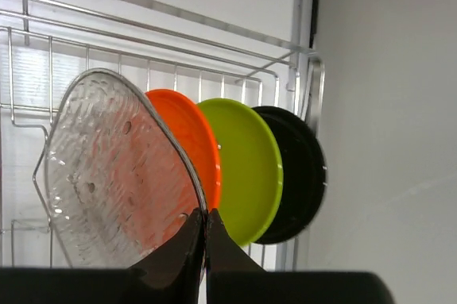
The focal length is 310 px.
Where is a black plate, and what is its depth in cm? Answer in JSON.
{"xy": [304, 164], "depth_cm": 30.8}
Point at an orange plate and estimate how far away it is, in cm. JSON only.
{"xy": [182, 116], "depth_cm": 25.2}
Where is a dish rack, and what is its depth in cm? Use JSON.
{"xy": [30, 43], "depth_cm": 27.9}
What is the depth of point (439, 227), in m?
0.376
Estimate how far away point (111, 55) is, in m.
0.316
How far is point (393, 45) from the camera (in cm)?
41.9
